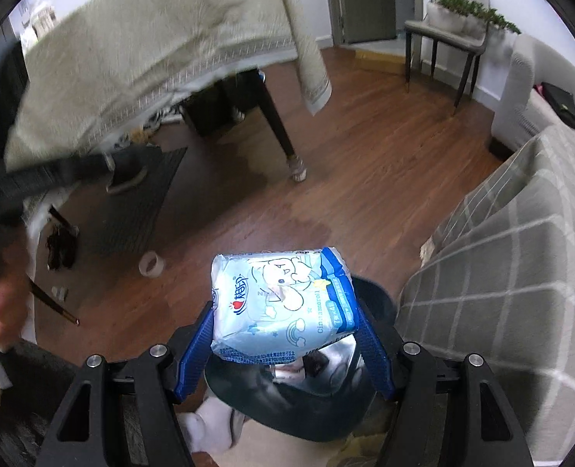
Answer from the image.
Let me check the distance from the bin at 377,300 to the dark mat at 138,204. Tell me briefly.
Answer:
Best guess: 99.0 cm.
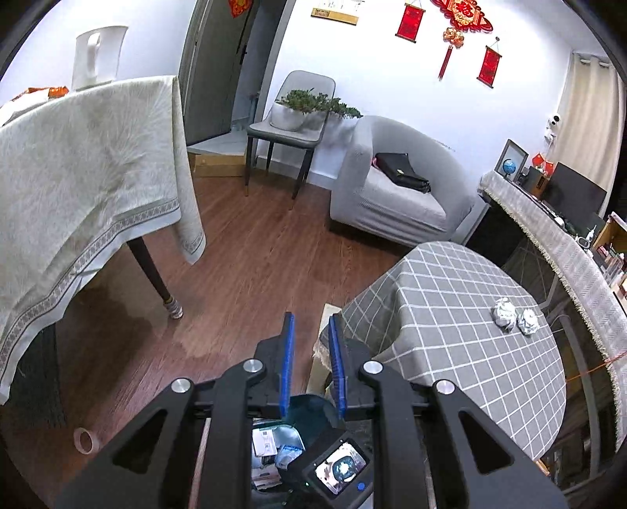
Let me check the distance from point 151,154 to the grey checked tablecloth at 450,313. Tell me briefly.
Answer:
Best guess: 54.1 cm.
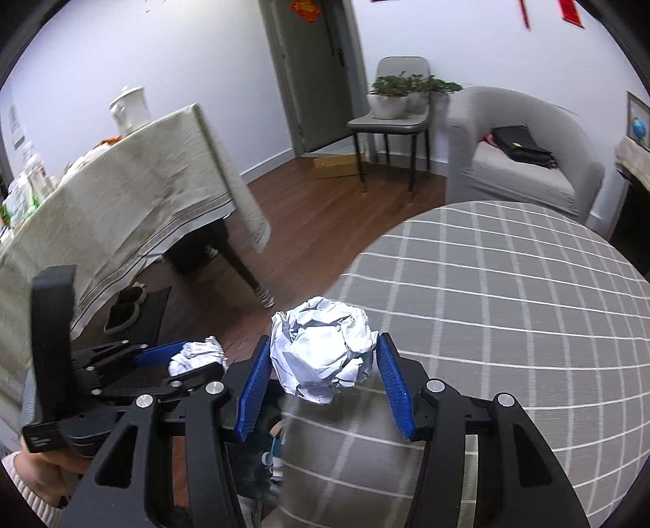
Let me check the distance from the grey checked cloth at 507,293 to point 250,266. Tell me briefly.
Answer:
Best guess: 106.0 cm.
